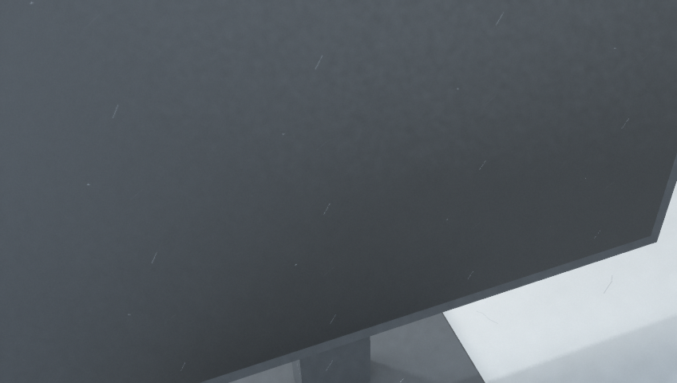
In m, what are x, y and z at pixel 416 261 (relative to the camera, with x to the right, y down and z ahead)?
(0.052, 0.047, 0.569)

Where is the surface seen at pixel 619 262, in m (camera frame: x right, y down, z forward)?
(0.251, 0.063, 0.756)

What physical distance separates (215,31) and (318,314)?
0.768 feet

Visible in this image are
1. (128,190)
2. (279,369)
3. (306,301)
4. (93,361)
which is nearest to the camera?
(128,190)

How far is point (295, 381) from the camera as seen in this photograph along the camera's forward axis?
2.157 feet

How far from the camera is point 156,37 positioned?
0.392 meters

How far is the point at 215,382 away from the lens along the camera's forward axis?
1.885ft

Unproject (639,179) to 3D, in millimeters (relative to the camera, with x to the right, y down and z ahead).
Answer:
(215, -8, 602)

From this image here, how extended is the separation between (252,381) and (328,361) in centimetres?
7.5

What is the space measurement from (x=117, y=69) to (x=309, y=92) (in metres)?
0.101

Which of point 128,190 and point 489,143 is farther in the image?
point 489,143

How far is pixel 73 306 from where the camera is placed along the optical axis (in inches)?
18.92

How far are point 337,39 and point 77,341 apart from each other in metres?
0.237

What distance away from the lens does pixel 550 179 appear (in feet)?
1.853

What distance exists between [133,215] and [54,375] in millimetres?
129

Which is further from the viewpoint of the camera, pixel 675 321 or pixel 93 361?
pixel 675 321

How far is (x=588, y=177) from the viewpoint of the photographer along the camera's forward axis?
1.898ft

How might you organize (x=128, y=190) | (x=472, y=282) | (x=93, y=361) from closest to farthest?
(x=128, y=190) < (x=93, y=361) < (x=472, y=282)

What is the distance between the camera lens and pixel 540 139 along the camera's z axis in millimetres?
535

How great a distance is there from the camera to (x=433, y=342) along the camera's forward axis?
685 mm

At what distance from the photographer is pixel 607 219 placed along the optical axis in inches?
24.37

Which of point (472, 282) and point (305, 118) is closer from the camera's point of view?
point (305, 118)

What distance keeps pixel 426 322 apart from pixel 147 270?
29.0cm
